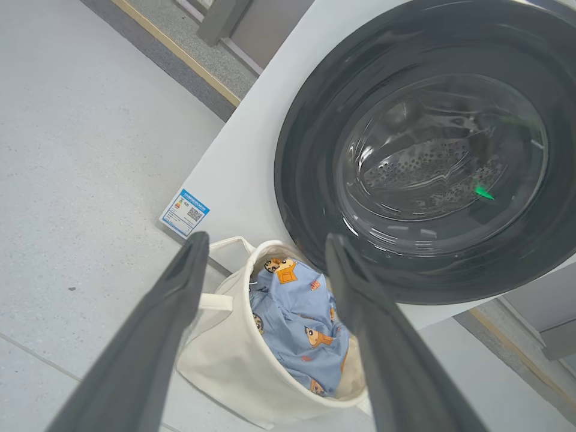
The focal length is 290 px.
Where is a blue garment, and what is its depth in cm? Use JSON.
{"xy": [303, 332], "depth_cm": 46.9}
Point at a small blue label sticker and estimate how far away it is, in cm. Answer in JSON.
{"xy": [186, 212], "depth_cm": 59.8}
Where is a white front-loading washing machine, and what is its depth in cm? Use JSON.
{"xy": [437, 134], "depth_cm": 45.0}
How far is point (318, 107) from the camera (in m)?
0.405
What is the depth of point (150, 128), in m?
0.827
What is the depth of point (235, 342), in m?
0.421
